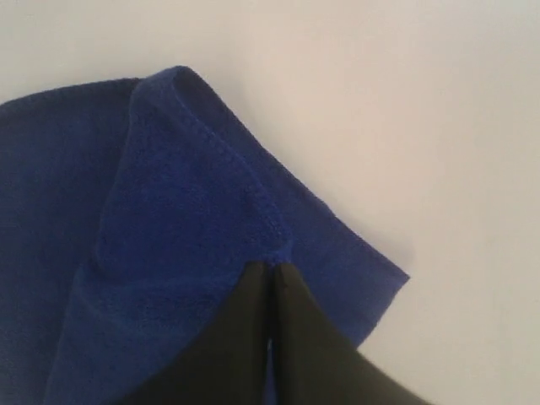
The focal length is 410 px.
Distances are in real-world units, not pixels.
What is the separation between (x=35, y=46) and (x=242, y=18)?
11.2cm

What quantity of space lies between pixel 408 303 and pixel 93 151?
0.605ft

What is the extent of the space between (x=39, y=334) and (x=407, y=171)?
20.7 centimetres

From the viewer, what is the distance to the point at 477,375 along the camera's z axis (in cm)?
22.2

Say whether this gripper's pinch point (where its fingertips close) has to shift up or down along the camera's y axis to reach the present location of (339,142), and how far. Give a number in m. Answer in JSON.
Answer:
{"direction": "up", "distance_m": 0.055}

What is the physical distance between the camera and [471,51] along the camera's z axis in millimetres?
232

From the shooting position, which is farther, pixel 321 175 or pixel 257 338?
pixel 321 175

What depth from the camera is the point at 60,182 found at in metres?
0.216

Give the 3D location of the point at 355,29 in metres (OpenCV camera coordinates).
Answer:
(0.048, -0.086, 0.231)

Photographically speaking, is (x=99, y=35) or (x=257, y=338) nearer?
(x=257, y=338)

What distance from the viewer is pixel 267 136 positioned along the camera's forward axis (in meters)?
0.226

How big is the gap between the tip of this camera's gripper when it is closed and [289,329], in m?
0.039

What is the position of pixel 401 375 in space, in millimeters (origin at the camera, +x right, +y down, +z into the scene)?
(70, 100, 221)

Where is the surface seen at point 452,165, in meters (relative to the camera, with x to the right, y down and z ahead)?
(0.100, -0.010, 0.228)

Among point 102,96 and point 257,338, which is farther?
point 102,96

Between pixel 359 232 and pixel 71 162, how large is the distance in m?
0.156

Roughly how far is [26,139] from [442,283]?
231 mm

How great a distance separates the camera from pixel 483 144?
9.01 inches

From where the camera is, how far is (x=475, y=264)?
0.739 feet

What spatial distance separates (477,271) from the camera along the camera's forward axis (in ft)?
0.738

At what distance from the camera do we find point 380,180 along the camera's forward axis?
22.6cm

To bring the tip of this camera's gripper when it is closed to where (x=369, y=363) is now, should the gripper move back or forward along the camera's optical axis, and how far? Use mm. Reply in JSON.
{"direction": "back", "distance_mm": 48}

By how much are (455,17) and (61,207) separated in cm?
23.5

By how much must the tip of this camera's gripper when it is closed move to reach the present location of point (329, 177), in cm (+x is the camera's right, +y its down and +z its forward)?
(3.3, -3.6, 10.6)

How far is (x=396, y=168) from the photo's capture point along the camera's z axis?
8.93 inches
